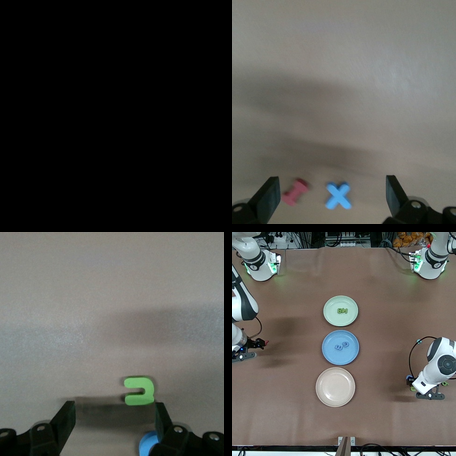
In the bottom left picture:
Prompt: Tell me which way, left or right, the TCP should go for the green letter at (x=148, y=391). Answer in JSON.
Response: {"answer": "right"}

